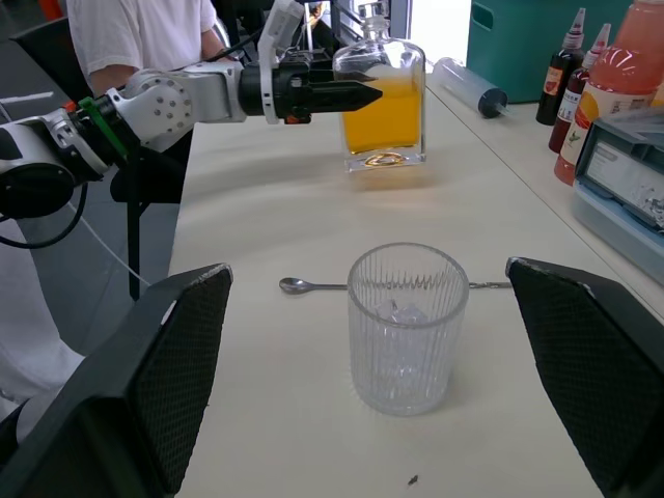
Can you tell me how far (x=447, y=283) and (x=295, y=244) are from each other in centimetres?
18.5

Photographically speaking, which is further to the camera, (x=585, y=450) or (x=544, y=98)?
(x=544, y=98)

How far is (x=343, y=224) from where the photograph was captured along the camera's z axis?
42.0 cm

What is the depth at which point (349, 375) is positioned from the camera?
0.956 ft

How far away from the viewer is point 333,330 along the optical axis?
1.051 feet

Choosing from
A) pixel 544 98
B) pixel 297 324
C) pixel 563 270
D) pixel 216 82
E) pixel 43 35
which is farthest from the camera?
pixel 43 35

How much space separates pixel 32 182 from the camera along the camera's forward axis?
35.2cm

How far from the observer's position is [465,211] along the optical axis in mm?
433

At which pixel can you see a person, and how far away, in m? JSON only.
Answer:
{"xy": [136, 36], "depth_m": 0.949}

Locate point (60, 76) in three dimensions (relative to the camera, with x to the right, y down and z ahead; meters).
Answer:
(-0.694, -0.434, 1.023)

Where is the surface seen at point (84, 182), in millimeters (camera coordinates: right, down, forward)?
(-250, -65, 406)

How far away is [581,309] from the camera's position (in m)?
0.074

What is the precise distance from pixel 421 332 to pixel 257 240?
0.235 meters

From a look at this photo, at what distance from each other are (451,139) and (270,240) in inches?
11.89

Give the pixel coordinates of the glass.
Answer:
(405,328)

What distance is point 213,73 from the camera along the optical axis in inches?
15.77

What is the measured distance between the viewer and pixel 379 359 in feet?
0.769

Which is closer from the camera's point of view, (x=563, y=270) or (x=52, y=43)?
(x=563, y=270)

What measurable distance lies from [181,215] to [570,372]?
41.7 cm
